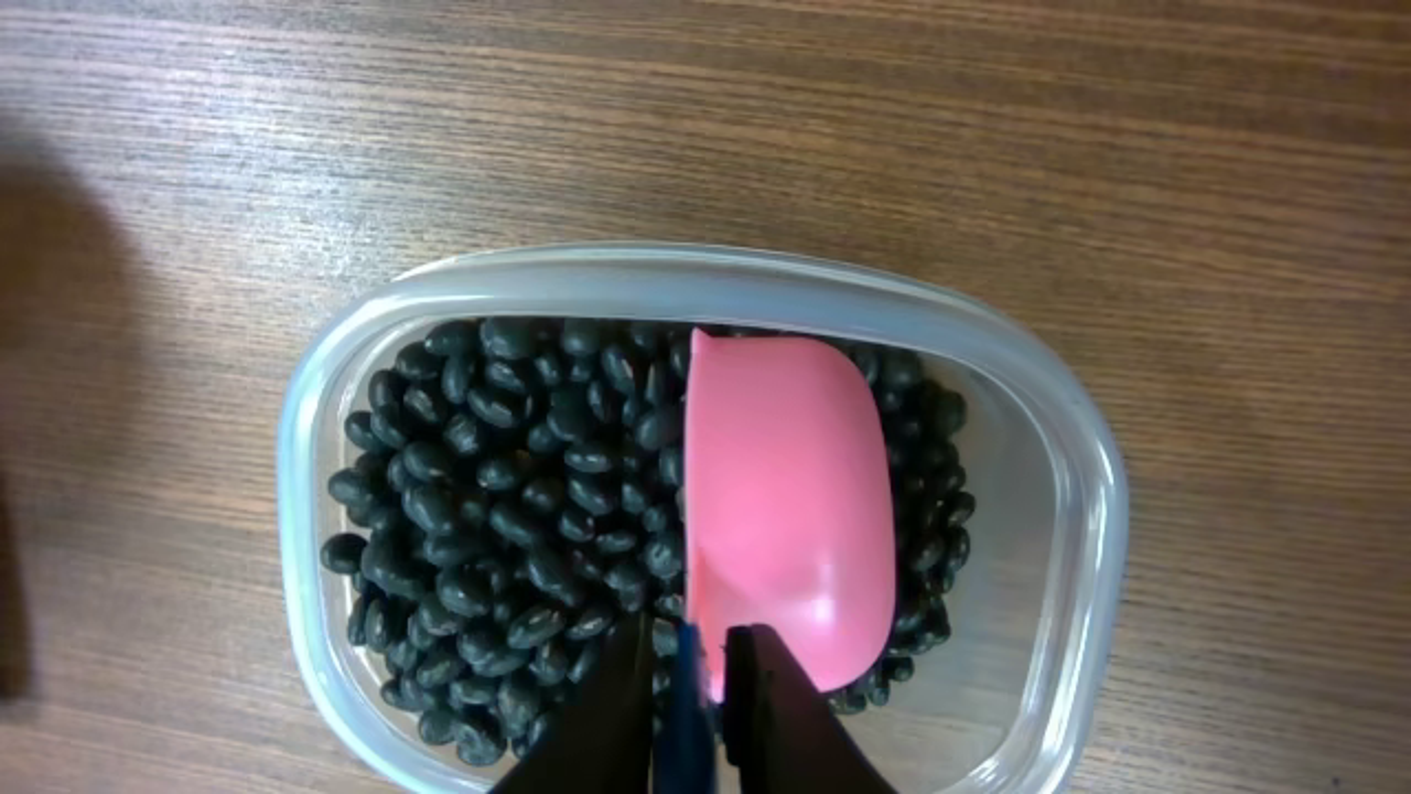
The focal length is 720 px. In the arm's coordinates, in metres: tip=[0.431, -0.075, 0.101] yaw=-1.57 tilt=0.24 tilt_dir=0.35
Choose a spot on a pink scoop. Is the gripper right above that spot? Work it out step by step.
Pink scoop: pixel (790, 548)
Where the gripper would land: (713, 558)
Gap right in the image ≈ 0.013 m
Gap up in the image ≈ 0.002 m
Image right, in the arm's axes = (cos(yaw), sin(yaw)) = (cos(-1.57), sin(-1.57)) = (0.001, -1.000)
Image up, in the arm's axes = (-sin(yaw), cos(yaw)) = (1.000, 0.001)
Move = gap right × image right + gap up × image up = 0.013 × (0.001, -1.000) + 0.002 × (1.000, 0.001) = (0.002, -0.013) m
Target = tip + move = (0.431, -0.075) + (0.002, -0.013) = (0.433, -0.088) m
Length of the move = √(0.002² + (-0.013)²) = 0.013 m
Lined up (within 0.02 m)? 0.013 < 0.02, so yes
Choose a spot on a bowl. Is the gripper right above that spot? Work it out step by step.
Bowl: pixel (977, 728)
Where the gripper would land: (713, 558)
Gap right in the image ≈ 0.075 m
Gap up in the image ≈ -0.086 m
Image right, in the arm's axes = (cos(yaw), sin(yaw)) = (cos(-1.57), sin(-1.57)) = (0.001, -1.000)
Image up, in the arm's axes = (-sin(yaw), cos(yaw)) = (1.000, 0.001)
Move = gap right × image right + gap up × image up = 0.075 × (0.001, -1.000) + (-0.086) × (1.000, 0.001) = (-0.086, -0.075) m
Target = tip + move = (0.431, -0.075) + (-0.086, -0.075) = (0.345, -0.150) m
Length of the move = √((-0.086)² + (-0.075)²) = 0.114 m
Lined up (within 0.02 m)? 0.114 ≥ 0.02, so no
